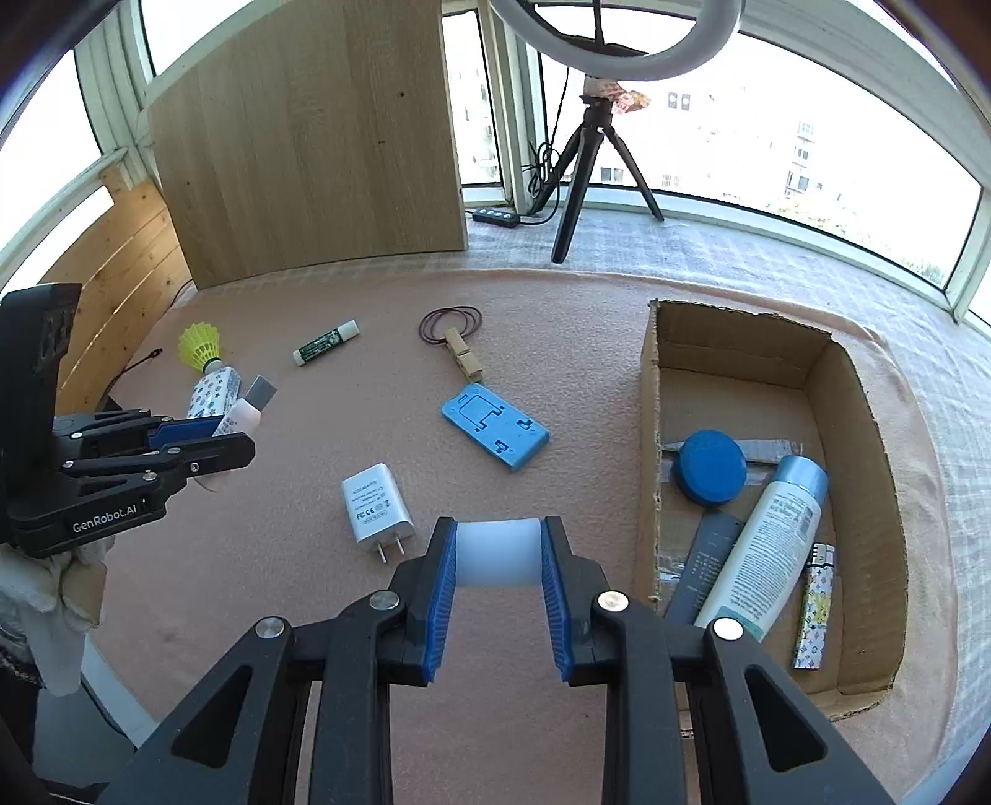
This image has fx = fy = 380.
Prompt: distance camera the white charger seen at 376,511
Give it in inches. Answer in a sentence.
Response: Looking through the camera, the white charger seen at 376,511 is about 8.7 in away.

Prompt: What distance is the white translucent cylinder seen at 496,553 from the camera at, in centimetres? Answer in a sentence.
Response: From the viewpoint of this photo, the white translucent cylinder seen at 496,553 is 11.2 cm away.

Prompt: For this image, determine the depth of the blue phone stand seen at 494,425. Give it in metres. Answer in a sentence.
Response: The estimated depth of the blue phone stand seen at 494,425 from the camera is 0.266 m.

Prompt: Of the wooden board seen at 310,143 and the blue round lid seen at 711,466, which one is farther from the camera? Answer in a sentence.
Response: Comparing the blue round lid seen at 711,466 with the wooden board seen at 310,143, the object at greater depth is the wooden board.

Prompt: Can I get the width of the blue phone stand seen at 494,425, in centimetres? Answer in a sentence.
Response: The physical width of the blue phone stand seen at 494,425 comes out to 3.6 cm.

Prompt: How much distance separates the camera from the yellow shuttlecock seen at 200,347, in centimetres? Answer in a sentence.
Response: Looking through the camera, the yellow shuttlecock seen at 200,347 is about 33.9 cm away.

